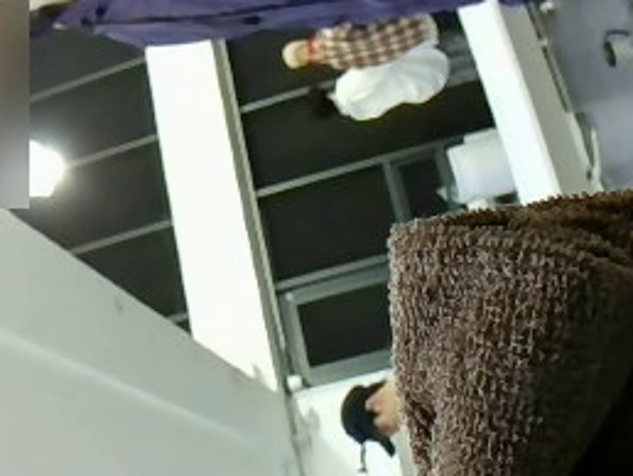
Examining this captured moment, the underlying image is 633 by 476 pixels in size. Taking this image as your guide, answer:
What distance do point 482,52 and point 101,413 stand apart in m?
2.102

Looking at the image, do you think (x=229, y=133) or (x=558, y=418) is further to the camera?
(x=229, y=133)

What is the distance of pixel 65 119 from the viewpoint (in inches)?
248.43

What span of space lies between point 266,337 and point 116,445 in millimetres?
2489

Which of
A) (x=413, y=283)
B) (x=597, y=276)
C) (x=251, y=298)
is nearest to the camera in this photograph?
(x=597, y=276)

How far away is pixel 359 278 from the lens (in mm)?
6204

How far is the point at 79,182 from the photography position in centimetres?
618.7

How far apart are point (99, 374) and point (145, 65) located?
11.160 ft

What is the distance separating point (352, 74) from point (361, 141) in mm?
1391

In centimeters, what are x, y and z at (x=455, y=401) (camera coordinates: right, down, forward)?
(1.8, 2.1, 11.5)

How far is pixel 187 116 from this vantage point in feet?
20.657

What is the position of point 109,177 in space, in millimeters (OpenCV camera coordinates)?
(-1457, -434, 6192)

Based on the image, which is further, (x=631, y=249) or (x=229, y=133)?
(x=229, y=133)

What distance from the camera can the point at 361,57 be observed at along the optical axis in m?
4.785

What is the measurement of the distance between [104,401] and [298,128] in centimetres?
324.7

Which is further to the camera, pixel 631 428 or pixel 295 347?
pixel 295 347

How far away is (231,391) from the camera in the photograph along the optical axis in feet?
17.305

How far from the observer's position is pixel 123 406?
3.690 metres

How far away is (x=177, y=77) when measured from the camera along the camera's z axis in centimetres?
637.3

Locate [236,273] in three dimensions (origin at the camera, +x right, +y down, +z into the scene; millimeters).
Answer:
(-537, 236, 6015)

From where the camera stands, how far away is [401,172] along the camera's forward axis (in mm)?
6223

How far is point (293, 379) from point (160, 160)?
179.1 cm

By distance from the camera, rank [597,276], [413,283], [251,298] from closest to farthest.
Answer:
1. [597,276]
2. [413,283]
3. [251,298]
